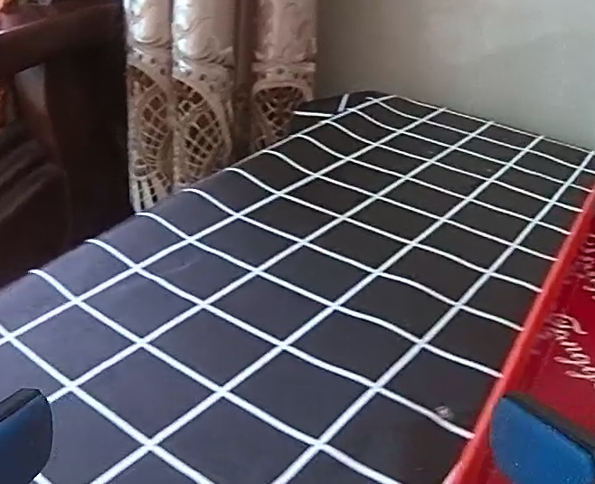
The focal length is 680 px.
### Which of these two is further from the camera: the spot at (x=385, y=71), the spot at (x=526, y=42)? Reply in plain English.
Looks like the spot at (x=385, y=71).

### Who is nearer to the camera, the spot at (x=469, y=25) or the spot at (x=54, y=134)? Reply in plain English.
The spot at (x=469, y=25) is closer.

### Can you measure the spot at (x=469, y=25) to the spot at (x=385, y=71) in millimeters? Reply in plain English.
Around 96 millimetres.

### Is the spot at (x=390, y=65) located more distant from the camera compared to the spot at (x=370, y=347)? Write 1 for yes and 0 for no.
1

### Checking: how far is the spot at (x=526, y=42) from the spot at (x=367, y=313) in millimeters? Reply in plain English.
roughly 349 millimetres

### What distance separates the spot at (x=54, y=134) from the spot at (x=390, y=65) in millimeters? Reply in plain English.
Roughly 339 millimetres.

### Looking at this photo, what's the depth of the spot at (x=367, y=313) in millimeters? Reply in plain English.
Roughly 301 millimetres from the viewpoint.

